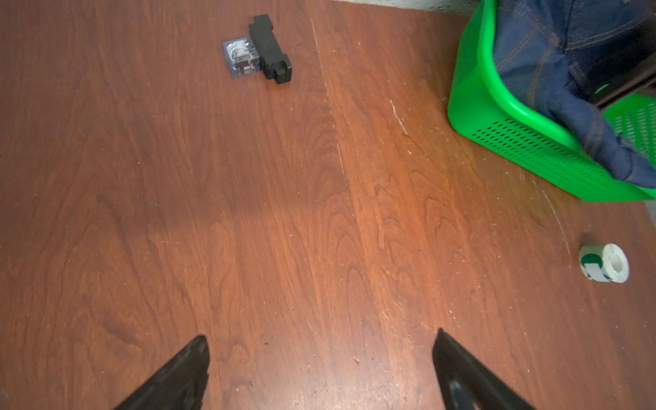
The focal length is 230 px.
depth excess of the spot at pixel column 587, row 310 over the spot at pixel column 286, row 237 - 8.4 cm.
